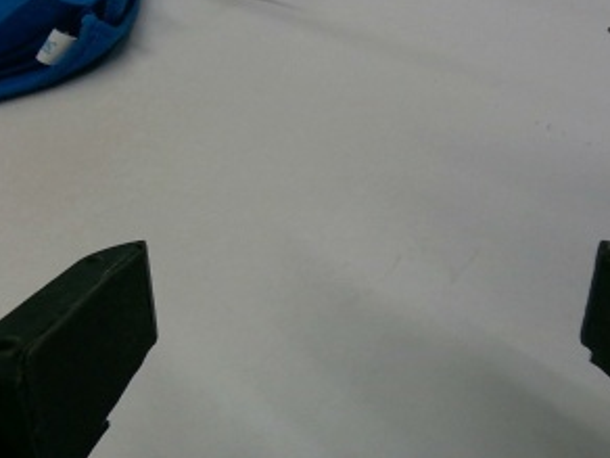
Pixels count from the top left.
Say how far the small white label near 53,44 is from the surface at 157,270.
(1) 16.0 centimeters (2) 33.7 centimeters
1
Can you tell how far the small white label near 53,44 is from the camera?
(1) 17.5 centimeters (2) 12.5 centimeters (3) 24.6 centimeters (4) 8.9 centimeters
3
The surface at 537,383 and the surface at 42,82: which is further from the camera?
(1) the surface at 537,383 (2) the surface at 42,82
2
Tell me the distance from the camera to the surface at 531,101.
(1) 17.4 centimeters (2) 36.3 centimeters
1
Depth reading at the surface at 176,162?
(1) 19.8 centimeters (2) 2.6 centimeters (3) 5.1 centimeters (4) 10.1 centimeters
1
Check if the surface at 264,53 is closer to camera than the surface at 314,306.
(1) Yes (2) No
2
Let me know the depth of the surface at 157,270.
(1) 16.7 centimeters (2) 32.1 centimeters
1
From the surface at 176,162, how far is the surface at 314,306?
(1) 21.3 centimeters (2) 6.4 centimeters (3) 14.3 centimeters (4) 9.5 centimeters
4
